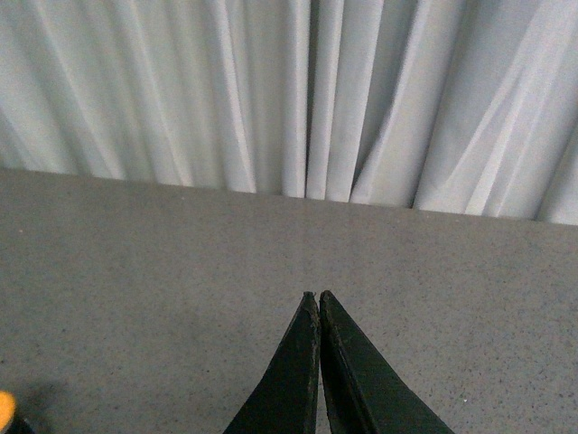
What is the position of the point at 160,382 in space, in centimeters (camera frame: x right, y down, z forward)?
(-12.3, 15.4, 33.9)

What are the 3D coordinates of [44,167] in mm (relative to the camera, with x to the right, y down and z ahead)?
(-478, -104, 696)

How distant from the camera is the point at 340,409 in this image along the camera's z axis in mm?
76

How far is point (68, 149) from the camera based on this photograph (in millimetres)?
680

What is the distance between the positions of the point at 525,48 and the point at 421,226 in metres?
0.254

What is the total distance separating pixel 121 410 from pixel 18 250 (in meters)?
0.324

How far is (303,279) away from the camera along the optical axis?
0.452 meters

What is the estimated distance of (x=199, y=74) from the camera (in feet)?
1.772

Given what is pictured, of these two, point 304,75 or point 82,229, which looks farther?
point 82,229

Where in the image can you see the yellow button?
[4,410]

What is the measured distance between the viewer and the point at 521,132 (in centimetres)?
47.2

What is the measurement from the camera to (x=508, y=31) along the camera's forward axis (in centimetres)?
38.1

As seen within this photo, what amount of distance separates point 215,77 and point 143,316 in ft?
1.122

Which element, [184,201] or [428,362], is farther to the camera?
[184,201]

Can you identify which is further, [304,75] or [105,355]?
[304,75]

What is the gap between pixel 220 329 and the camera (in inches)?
15.36

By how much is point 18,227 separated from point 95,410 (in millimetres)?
376

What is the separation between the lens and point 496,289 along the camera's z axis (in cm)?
43.0
